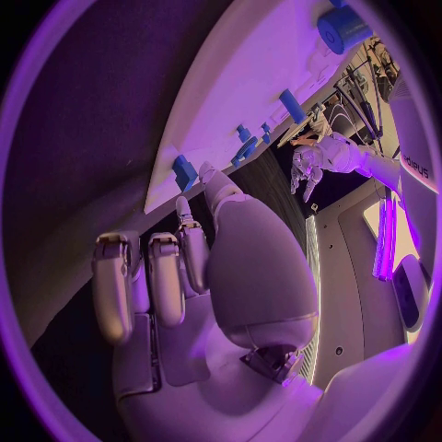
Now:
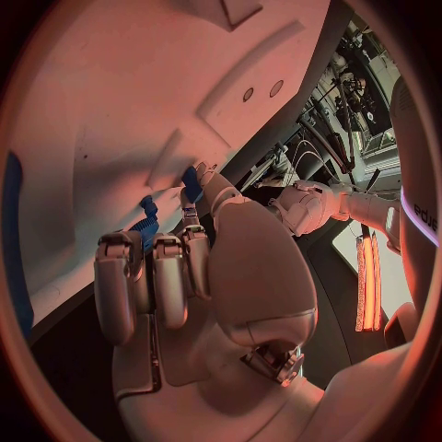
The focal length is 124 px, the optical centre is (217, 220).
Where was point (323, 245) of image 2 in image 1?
[355, 215]
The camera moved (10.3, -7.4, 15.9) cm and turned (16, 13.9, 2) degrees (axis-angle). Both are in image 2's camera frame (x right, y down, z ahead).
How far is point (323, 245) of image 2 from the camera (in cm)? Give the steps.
In image 1: (355, 215)
Lens distortion: too large to triangulate
Estimated depth: about 192.1 cm
